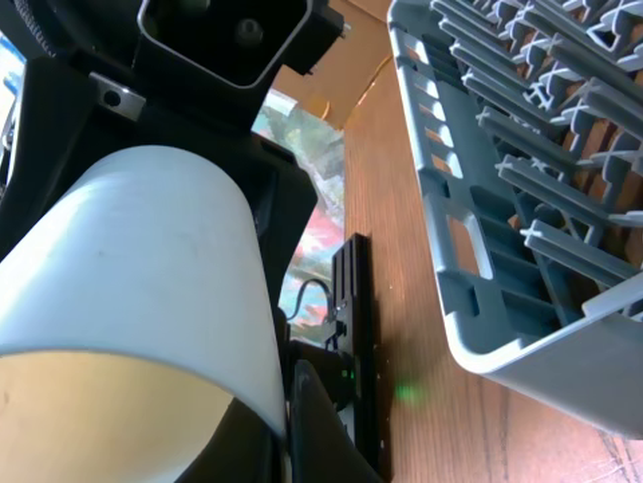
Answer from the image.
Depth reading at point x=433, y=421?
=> The depth is 36.1 cm.
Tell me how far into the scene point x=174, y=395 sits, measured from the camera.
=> Maybe 11.8 cm.
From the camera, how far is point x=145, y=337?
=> Depth: 6.4 cm.
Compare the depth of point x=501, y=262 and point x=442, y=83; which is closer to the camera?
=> That's point x=501, y=262.
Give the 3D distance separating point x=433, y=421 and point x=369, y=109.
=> They're about 55.9 cm apart.
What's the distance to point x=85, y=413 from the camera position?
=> Roughly 10.7 cm.
